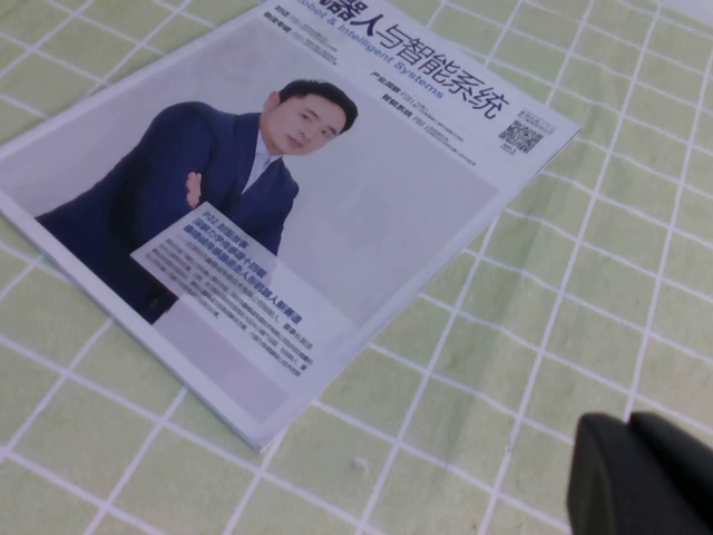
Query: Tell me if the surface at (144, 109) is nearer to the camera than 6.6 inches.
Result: no
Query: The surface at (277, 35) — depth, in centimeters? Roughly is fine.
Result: 44
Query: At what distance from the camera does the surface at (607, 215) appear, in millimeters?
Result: 403
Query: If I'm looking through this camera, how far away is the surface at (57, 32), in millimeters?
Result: 411
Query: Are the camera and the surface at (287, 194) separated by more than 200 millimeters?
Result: yes
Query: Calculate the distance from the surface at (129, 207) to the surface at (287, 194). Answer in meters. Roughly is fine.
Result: 0.08
